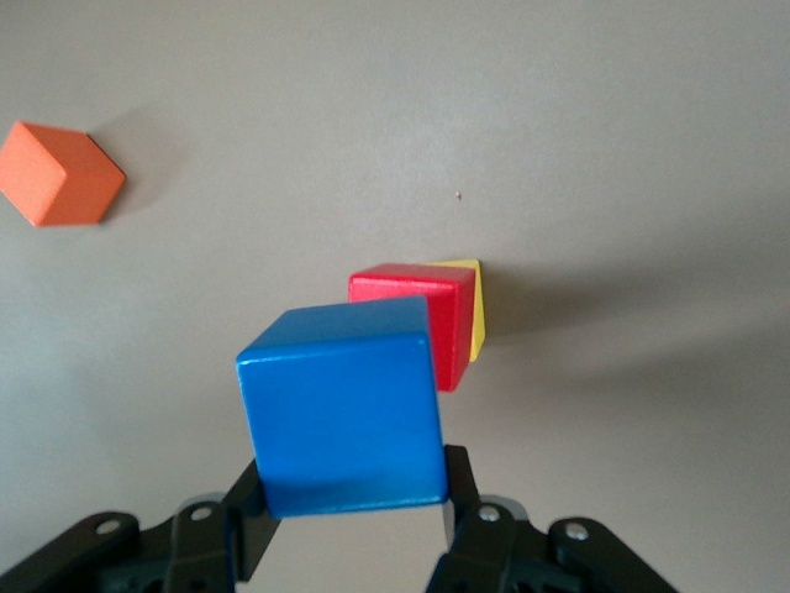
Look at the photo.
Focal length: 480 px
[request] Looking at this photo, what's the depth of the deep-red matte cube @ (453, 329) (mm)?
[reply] 199 millimetres from the camera.
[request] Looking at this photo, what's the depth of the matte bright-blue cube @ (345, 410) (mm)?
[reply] 128 millimetres from the camera.
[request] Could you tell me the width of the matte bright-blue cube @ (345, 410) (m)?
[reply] The matte bright-blue cube @ (345, 410): about 0.051 metres.
